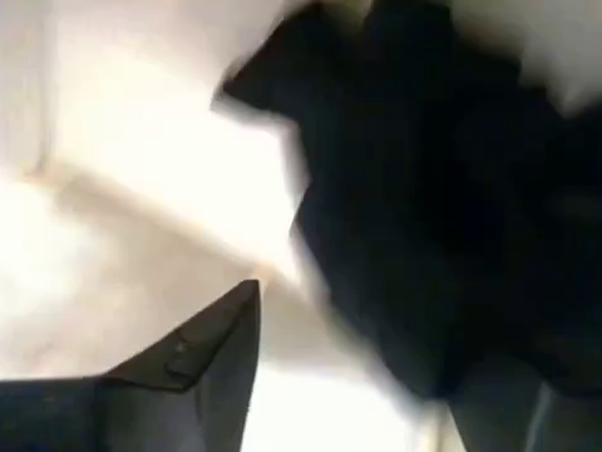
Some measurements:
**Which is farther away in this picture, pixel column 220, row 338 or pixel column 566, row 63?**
It would be pixel column 566, row 63.

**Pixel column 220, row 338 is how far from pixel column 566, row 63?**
Looks like 12.6 centimeters.

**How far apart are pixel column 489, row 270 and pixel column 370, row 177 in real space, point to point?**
Best guess: 4.2 centimeters.

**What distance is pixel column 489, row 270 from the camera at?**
11.1 centimeters, roughly.

